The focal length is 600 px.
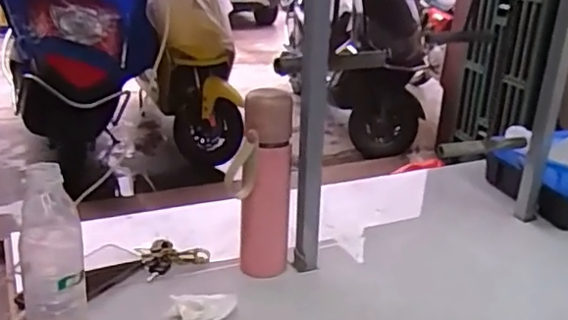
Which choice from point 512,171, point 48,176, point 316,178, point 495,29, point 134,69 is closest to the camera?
point 48,176

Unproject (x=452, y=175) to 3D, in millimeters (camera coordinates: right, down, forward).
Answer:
(325, 30, 1149)

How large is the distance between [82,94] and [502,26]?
181.1 centimetres

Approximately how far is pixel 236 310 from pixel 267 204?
146 millimetres

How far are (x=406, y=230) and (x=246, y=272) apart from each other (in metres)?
0.314

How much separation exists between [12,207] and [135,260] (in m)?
1.951

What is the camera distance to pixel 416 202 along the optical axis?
105.7 centimetres

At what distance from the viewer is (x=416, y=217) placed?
1.040 meters

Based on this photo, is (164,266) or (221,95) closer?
(164,266)

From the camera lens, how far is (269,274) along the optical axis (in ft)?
2.774

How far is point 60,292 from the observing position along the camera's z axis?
67.4cm

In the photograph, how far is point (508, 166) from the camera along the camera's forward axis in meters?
1.104

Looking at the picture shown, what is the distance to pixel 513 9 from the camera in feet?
7.894

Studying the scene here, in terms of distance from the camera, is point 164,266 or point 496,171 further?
point 496,171

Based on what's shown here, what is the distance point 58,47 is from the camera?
2530 mm

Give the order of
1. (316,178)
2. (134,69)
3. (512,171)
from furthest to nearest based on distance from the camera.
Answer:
(134,69), (512,171), (316,178)

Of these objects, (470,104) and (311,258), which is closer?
(311,258)

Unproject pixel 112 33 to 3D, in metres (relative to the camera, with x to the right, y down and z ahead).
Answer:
(-0.762, -0.557, 2.697)

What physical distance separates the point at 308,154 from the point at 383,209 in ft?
1.033

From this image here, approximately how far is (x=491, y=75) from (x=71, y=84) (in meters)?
1.809

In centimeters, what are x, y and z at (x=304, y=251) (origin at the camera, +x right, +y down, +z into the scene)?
(2.9, 13.1, 84.9)

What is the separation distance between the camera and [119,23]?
275.9 cm

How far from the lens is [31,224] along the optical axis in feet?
2.144
